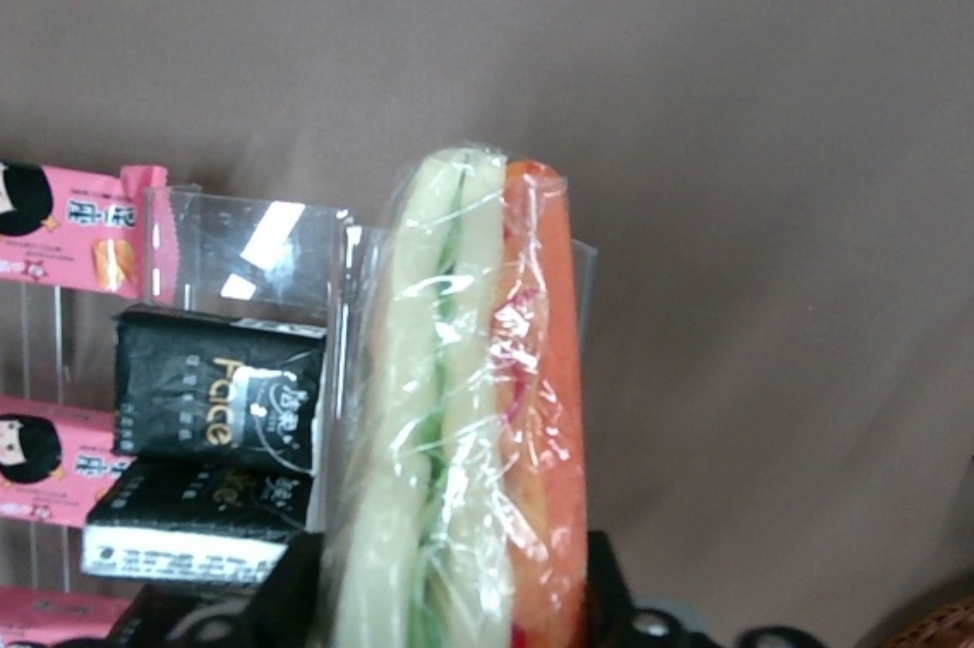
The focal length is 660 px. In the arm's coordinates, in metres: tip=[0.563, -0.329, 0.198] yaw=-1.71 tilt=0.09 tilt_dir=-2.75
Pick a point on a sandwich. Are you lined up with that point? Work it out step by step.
Sandwich: at (465, 465)
Going straight down, the gripper lands at: (456, 555)
Offset right in the image: about 0.003 m
Offset up in the image: about 0.033 m
Image right, in the arm's axes = (cos(yaw), sin(yaw)) = (cos(-1.71), sin(-1.71)) = (-0.139, -0.990)
Image up, in the arm's axes = (-sin(yaw), cos(yaw)) = (0.990, -0.139)
Move = offset right * image right + offset up * image up = 0.003 * (-0.139, -0.990) + 0.033 * (0.990, -0.139) = (0.032, -0.008) m
New position = tip + move = (0.563, -0.329) + (0.032, -0.008) = (0.595, -0.337) m
Distance to move = sqrt(0.032^2 + (-0.008)^2) = 0.033 m
Lined up (within 0.02 m)? 0.033 >= 0.02, so no
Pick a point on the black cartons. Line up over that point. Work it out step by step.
Black cartons: at (215, 390)
Going straight down, the gripper lands at: (456, 555)
Offset right in the image: about -0.085 m
Offset up in the image: about 0.017 m
Image right, in the arm's axes = (cos(yaw), sin(yaw)) = (cos(-1.71), sin(-1.71)) = (-0.139, -0.990)
Image up, in the arm's axes = (-sin(yaw), cos(yaw)) = (0.990, -0.139)
Move = offset right * image right + offset up * image up = -0.085 * (-0.139, -0.990) + 0.017 * (0.990, -0.139) = (0.029, 0.082) m
New position = tip + move = (0.563, -0.329) + (0.029, 0.082) = (0.592, -0.247) m
Distance to move = sqrt(0.029^2 + 0.082^2) = 0.087 m
Lined up before moving (within 0.02 m)? 0.087 >= 0.02, so no
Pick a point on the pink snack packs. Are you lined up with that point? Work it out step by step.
Pink snack packs: at (30, 223)
Going straight down, the gripper lands at: (456, 555)
Offset right in the image: about -0.174 m
Offset up in the image: about 0.074 m
Image right, in the arm's axes = (cos(yaw), sin(yaw)) = (cos(-1.71), sin(-1.71)) = (-0.139, -0.990)
Image up, in the arm's axes = (-sin(yaw), cos(yaw)) = (0.990, -0.139)
Move = offset right * image right + offset up * image up = -0.174 * (-0.139, -0.990) + 0.074 * (0.990, -0.139) = (0.097, 0.162) m
New position = tip + move = (0.563, -0.329) + (0.097, 0.162) = (0.660, -0.167) m
Distance to move = sqrt(0.097^2 + 0.162^2) = 0.189 m
Lined up (within 0.02 m)? 0.189 >= 0.02, so no
